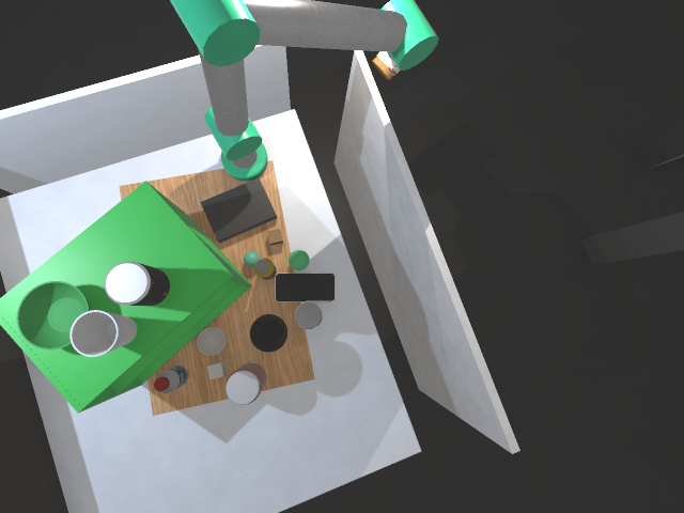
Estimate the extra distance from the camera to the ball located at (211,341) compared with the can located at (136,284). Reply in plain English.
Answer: Along the optical axis, the ball located at (211,341) is offset behind the can located at (136,284) by 12.6 inches.
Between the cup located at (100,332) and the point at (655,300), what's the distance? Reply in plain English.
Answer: Straight-line distance, the cup located at (100,332) to the point at (655,300): 83.7 inches.
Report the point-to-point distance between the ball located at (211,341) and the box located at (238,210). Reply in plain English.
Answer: Taking depth into account, the ball located at (211,341) and the box located at (238,210) are 13.5 inches apart.
